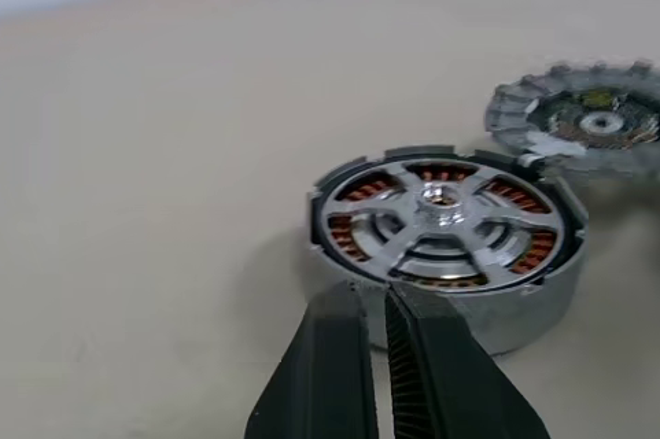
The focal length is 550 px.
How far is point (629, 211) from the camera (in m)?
0.242
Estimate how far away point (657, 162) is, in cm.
19.4
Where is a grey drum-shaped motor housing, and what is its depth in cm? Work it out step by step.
Pixel: (485, 232)
Endpoints: (310, 239), (582, 258)
Span in the image = √((582 − 310)² + (258 − 239)²) = 273 px
Real span ≈ 8.9 cm
Depth = focal length × real span / span in the image = 550 × 8.9 / 273 = 17.9 cm
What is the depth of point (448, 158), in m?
0.222
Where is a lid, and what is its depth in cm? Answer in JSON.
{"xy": [597, 121], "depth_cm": 22.1}
